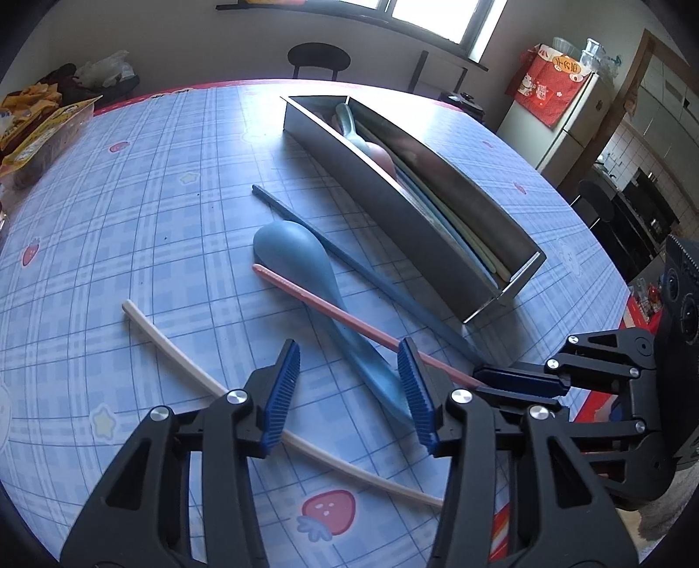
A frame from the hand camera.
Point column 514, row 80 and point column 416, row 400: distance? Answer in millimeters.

2150

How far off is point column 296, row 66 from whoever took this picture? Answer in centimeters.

79.1

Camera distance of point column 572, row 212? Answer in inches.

15.9

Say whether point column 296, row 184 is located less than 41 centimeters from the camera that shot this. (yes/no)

yes

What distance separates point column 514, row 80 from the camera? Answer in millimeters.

1213

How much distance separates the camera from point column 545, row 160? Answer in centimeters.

126.2

